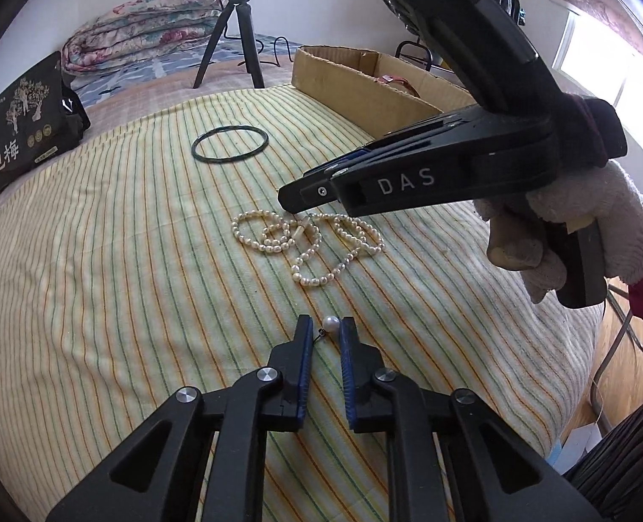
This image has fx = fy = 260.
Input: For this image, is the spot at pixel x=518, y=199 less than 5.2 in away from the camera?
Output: Yes
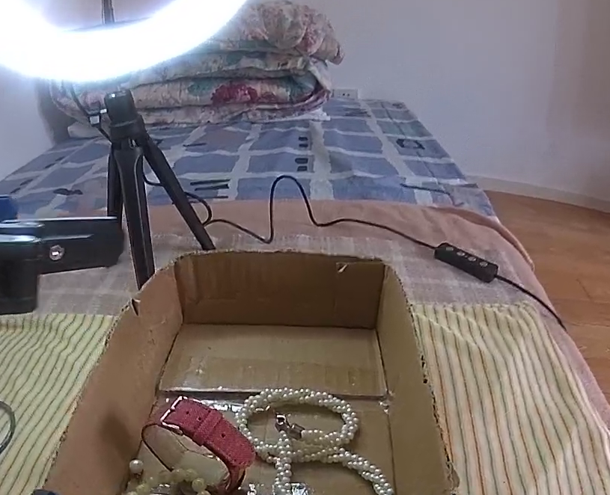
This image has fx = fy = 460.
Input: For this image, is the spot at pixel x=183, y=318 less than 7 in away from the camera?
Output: No
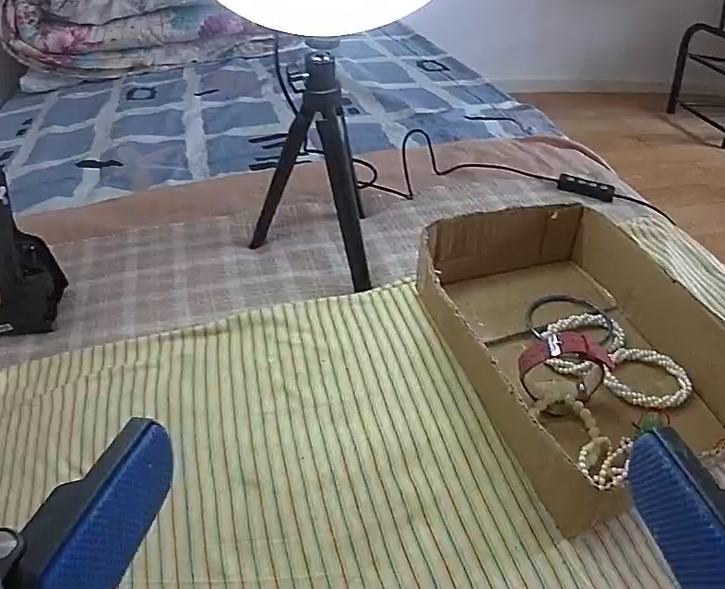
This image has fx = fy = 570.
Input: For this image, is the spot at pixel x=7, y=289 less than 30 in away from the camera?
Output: Yes
